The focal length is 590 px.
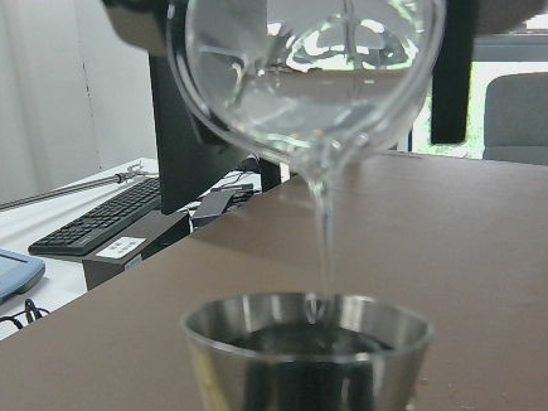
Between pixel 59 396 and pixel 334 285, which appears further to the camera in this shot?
pixel 334 285

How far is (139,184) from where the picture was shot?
1.446 meters

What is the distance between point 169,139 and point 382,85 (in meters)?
0.803

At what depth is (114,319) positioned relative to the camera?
0.692 metres

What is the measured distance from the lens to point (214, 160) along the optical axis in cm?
106.4

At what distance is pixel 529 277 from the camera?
73.8cm

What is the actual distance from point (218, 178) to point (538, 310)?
1.966 ft

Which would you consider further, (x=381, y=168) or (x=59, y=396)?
(x=381, y=168)

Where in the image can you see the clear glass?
[305, 33]

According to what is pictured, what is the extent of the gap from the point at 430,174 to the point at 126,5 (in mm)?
1077

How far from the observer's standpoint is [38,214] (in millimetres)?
1308

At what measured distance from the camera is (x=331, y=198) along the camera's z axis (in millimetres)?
1044

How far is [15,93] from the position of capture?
95.96 inches

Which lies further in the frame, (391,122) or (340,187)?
(340,187)

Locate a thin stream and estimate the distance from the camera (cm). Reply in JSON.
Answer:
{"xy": [321, 240], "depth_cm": 86.1}

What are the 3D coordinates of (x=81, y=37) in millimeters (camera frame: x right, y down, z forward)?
(-737, -644, 2219)

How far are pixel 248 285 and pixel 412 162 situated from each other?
0.608 metres

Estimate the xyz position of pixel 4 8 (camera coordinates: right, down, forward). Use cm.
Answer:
(-107.5, -78.7, 229.9)

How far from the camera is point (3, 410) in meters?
0.543
